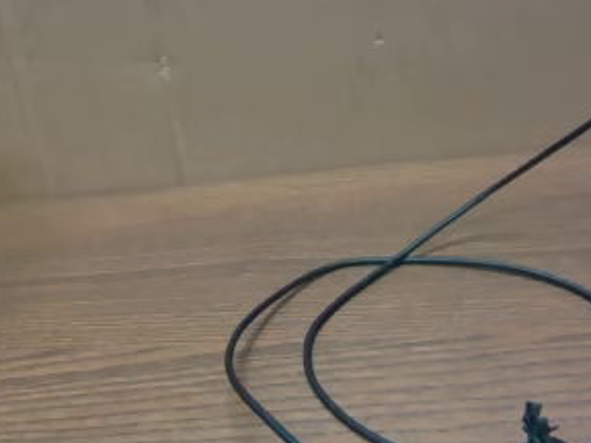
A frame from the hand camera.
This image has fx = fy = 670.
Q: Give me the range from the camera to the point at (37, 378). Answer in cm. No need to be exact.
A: roughly 40cm
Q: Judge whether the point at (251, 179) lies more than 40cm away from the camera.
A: yes
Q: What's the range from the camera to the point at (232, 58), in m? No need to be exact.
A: roughly 0.59m
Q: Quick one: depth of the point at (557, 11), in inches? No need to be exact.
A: roughly 22in
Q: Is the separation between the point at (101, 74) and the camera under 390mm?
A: no
